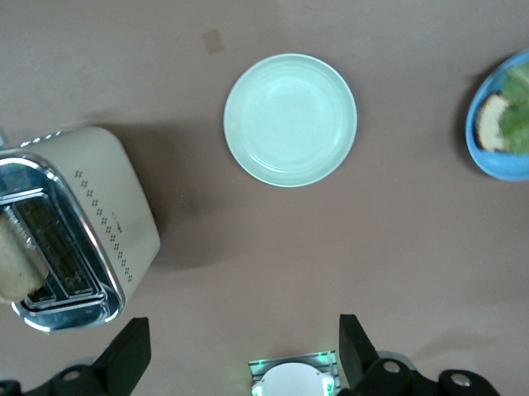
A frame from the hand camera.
Could you estimate how far the pale mint-green plate at pixel (291, 107) is from the fingertips of the gripper?
38.7 cm
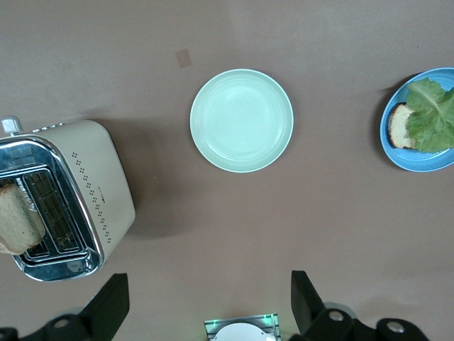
Could you estimate how far the pale mint-green plate at pixel (242, 113) is from the fingertips of the gripper?
41.8 cm
